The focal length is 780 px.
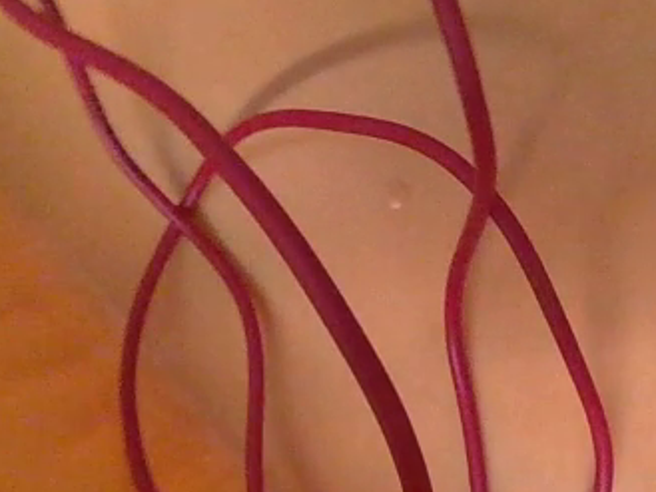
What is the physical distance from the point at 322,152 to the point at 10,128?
0.244 ft

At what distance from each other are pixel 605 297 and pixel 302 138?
2.66 inches

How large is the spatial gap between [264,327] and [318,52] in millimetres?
57

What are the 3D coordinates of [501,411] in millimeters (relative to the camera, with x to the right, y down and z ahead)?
(34, 32, 147)

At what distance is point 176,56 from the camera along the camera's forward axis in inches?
6.65

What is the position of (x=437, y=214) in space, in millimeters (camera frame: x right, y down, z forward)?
(22, -6, 151)

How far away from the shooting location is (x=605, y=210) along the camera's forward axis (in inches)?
5.48

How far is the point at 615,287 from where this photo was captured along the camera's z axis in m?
0.14

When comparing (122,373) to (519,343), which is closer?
(519,343)

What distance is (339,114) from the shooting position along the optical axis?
0.512 feet

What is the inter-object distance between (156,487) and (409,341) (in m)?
0.06

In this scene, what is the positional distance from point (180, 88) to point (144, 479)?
80 mm

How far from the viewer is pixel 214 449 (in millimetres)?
166

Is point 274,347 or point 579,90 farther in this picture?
point 274,347

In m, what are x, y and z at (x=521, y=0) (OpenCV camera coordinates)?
(0.036, -0.046, 0.143)

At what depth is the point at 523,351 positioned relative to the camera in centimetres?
14.5

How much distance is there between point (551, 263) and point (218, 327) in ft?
0.23

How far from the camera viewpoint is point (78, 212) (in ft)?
0.59

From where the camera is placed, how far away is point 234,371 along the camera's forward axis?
0.17 metres

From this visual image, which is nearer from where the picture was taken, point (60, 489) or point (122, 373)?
point (60, 489)

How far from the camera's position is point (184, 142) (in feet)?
0.56
